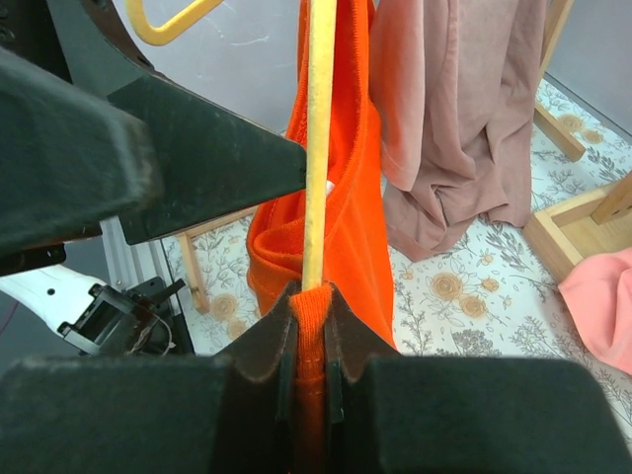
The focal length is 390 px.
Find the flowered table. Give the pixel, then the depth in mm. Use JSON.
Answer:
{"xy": [465, 297], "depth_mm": 500}

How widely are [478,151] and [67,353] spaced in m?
0.667

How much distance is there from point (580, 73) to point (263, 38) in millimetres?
526

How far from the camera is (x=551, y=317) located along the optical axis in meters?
0.472

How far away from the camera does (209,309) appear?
0.542 meters

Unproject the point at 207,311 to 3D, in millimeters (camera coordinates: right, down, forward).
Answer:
(-151, 98, 539)

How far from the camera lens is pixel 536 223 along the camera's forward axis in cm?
48.9

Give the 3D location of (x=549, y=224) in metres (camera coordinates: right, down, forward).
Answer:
(0.289, -0.021, 0.476)

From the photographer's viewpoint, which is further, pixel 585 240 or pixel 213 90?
pixel 213 90

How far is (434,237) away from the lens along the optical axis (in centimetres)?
53.0

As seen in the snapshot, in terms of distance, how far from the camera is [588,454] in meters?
0.029

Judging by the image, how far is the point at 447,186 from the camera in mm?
557

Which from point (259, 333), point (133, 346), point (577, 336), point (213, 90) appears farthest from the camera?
point (213, 90)

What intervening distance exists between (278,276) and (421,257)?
1.342 ft

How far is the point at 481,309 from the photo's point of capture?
19.25 inches

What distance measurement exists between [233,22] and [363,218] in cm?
49.7

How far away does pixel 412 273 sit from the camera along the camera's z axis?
526 millimetres

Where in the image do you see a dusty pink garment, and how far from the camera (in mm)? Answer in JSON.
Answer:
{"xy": [454, 110], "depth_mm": 396}

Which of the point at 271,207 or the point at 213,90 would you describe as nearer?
the point at 271,207
